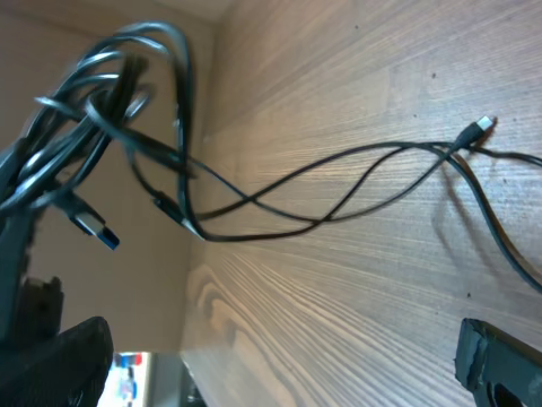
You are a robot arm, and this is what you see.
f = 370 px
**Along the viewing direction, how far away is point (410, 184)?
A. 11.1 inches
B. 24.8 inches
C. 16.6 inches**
A

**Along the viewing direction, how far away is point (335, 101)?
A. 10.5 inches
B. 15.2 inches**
B

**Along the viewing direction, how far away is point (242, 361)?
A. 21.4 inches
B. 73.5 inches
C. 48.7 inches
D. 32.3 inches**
A

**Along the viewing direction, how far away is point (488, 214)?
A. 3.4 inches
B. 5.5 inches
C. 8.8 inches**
C

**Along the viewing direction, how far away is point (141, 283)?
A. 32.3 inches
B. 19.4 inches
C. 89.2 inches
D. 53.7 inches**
A

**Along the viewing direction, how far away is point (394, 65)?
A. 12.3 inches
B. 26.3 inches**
A

